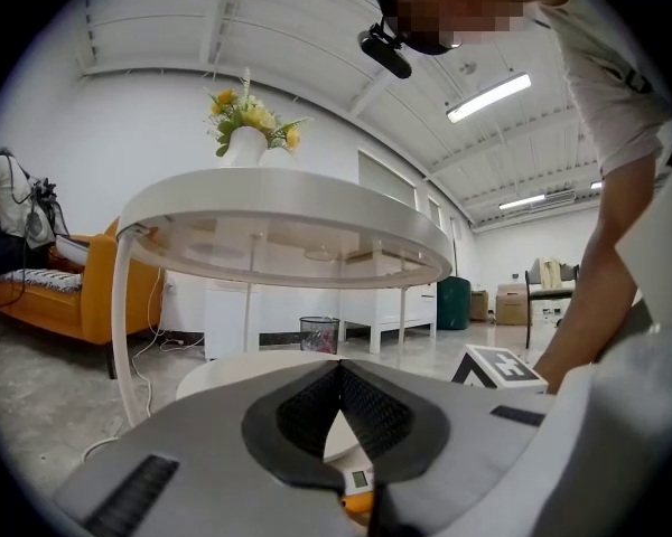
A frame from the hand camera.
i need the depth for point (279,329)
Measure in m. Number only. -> 1.3
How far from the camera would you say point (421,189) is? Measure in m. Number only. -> 3.0
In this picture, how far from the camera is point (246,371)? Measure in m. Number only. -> 0.3
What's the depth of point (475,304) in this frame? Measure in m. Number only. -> 2.4
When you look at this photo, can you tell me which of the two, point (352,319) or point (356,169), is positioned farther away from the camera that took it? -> point (356,169)
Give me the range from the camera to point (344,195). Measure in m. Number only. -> 0.1
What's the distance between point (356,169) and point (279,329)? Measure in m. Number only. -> 2.1
